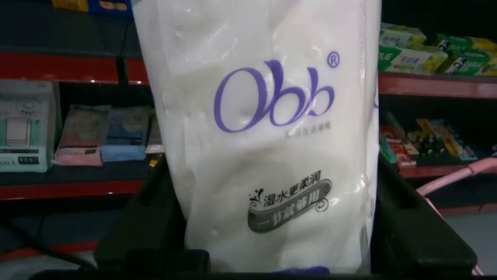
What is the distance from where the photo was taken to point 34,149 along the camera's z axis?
2.179 ft

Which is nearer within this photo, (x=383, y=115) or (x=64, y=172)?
(x=64, y=172)

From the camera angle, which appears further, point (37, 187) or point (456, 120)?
point (456, 120)

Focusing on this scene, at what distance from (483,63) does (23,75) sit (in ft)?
3.052

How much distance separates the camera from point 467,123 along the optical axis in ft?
4.150

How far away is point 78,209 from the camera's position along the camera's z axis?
0.983 metres

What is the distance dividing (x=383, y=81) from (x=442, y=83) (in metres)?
0.176

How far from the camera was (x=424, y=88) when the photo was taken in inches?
22.44

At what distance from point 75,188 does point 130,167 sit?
145 millimetres

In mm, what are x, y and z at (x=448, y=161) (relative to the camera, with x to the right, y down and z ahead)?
(876, 96, 1098)

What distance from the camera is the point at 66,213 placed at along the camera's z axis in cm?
97.1

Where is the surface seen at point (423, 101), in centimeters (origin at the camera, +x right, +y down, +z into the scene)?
(79.5, -16.4, 113.7)

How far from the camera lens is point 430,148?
3.634 feet

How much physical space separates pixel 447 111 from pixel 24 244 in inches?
72.00

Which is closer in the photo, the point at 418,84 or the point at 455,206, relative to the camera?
the point at 418,84

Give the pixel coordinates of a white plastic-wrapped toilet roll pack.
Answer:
(272,132)

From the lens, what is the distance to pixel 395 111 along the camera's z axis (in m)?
1.134

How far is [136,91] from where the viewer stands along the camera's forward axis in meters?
0.803
